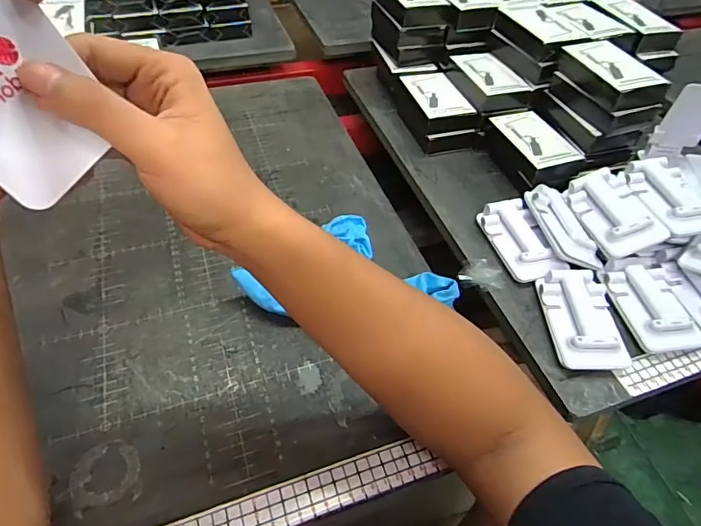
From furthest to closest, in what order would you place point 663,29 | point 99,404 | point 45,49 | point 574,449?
point 663,29
point 99,404
point 574,449
point 45,49

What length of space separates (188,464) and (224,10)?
2.439ft

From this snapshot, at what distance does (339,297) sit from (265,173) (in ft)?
1.19

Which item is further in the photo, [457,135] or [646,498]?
[646,498]

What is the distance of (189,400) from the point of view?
15.92 inches

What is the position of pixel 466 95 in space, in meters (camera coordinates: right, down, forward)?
(0.158, -0.225, 0.635)

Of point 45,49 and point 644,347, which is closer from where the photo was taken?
point 45,49

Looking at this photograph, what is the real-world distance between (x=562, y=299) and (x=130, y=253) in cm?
45.0

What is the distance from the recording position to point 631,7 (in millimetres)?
657

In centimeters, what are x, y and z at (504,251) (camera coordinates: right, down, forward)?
(17.0, -1.2, 50.9)

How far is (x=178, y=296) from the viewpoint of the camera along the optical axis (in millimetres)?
478

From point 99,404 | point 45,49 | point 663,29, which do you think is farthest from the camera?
point 663,29

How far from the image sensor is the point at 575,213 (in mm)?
516

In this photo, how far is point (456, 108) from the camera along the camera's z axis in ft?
2.06

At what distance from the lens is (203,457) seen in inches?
14.71

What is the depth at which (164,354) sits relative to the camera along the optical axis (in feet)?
1.42

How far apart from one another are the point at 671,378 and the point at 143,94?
18.88 inches

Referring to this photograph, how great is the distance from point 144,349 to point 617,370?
43.5cm

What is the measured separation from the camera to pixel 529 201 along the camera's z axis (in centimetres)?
53.3

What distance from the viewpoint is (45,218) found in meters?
0.54

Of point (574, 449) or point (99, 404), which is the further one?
point (99, 404)

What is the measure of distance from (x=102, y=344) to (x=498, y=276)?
394 millimetres

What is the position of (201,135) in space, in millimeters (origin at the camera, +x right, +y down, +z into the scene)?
(-72, -62, 236)
